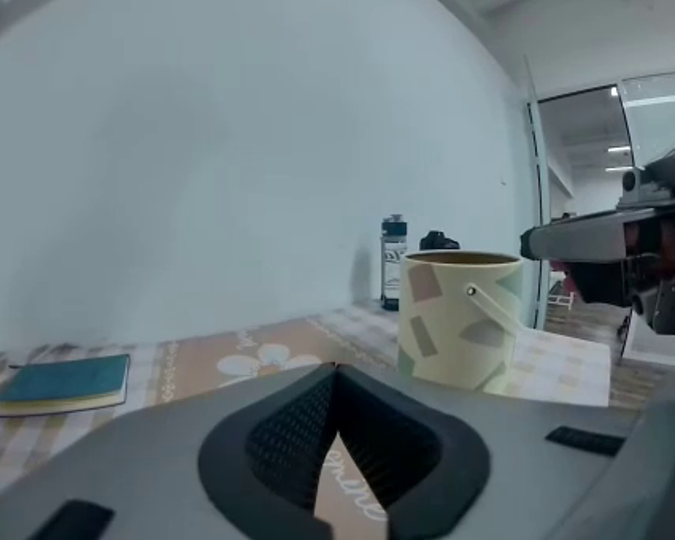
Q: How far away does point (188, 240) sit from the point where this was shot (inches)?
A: 17.9 inches from the camera.
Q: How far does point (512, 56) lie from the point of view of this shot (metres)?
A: Its depth is about 1.485 metres.
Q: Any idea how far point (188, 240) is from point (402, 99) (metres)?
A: 0.850 metres or so.
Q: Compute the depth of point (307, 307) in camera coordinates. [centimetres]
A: Its depth is about 63.4 centimetres.
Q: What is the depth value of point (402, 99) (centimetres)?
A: About 73.6 centimetres.
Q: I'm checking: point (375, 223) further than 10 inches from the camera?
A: Yep
